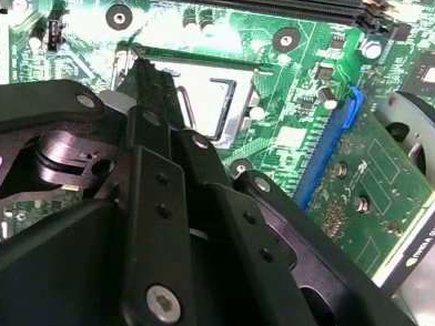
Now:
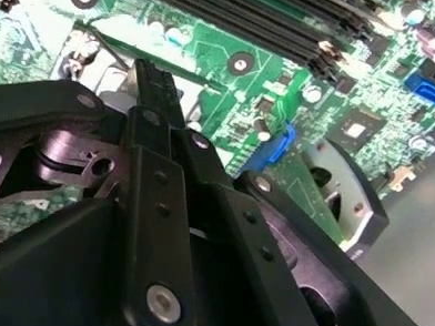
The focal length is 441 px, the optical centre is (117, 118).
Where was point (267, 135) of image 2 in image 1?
[334, 103]
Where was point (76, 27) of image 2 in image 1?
[119, 47]
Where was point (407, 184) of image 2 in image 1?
out of view
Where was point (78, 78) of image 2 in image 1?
hidden
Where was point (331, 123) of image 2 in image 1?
[403, 74]
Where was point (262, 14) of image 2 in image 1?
out of view
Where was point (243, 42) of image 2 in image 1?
[282, 18]
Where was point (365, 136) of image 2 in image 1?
out of view
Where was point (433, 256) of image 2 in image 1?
out of view
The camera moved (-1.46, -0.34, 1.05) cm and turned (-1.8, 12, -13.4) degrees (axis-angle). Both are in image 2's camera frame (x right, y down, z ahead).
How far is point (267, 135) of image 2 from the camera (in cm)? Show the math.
In image 1: (334, 103)
Lens distortion: small
Corrected for the turn = (334, 103) rotated by (1.8, -12, 13.4) degrees = (229, 128)
Disparity in x = 229 - 267 = -38 px
Pixels from centre = 229 - 117 = 112 px
Depth = (focal length * move right - pixels from centre * move ahead) / disparity = (441 * (-1.46) - 112 * 1.05) / (-38) = (-643.86 - 117.6) / (-38) = -761.46 / (-38) = 20.0 cm
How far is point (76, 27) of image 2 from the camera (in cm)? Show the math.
In image 1: (119, 47)
Lens distortion: small
Corrected for the turn = (119, 47) rotated by (1.8, -12, 13.4) degrees = (45, 23)
Disparity in x = 45 - 76 = -31 px
Pixels from centre = 45 - 117 = -72 px
Depth = (focal length * move right - pixels from centre * move ahead) / disparity = (441 * (-1.46) - (-72) * 1.05) / (-31) = (-643.86 - (-75.6)) / (-31) = -568.26 / (-31) = 18.3 cm
